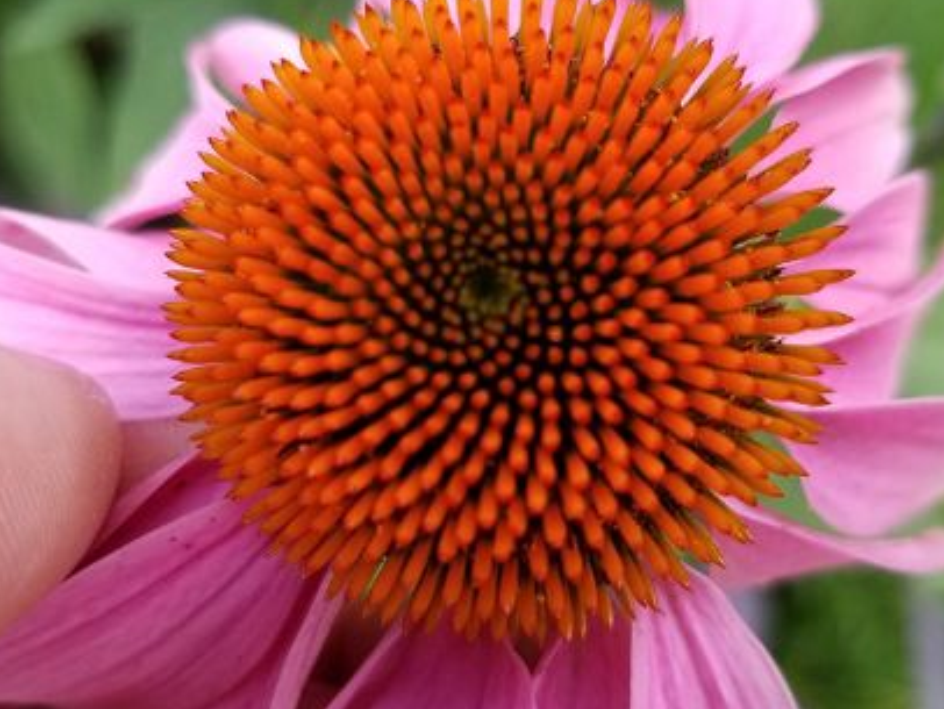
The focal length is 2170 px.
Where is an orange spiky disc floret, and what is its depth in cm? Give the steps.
Location: (498, 308)
Edges: (224, 475), (791, 126)
Size in the image = √((791 − 224)² + (475 − 126)²) = 666 px
Physical size ≈ 3.7 cm
Distance from the camera = focal length × physical size / size in the image = 2170 × 3.7 / 666 = 12.1 cm
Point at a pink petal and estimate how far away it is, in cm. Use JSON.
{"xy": [147, 628], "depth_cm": 12.5}
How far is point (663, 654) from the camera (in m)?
0.122
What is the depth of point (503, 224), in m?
0.120
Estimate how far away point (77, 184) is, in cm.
17.9
